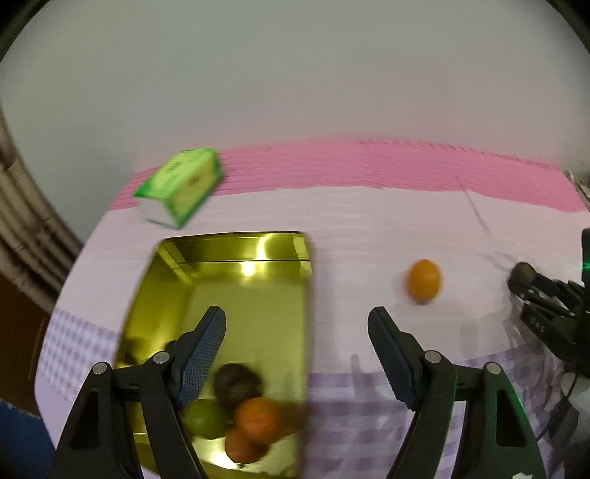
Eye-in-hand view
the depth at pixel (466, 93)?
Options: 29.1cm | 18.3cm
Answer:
29.1cm
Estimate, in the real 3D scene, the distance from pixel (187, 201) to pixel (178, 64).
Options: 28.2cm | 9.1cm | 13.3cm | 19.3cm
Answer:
28.2cm
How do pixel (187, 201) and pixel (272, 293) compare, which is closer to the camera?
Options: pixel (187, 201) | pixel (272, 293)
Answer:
pixel (272, 293)
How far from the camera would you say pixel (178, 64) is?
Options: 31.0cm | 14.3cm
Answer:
31.0cm
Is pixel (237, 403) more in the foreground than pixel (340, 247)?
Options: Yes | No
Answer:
Yes
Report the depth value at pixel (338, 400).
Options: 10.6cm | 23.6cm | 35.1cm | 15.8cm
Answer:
15.8cm
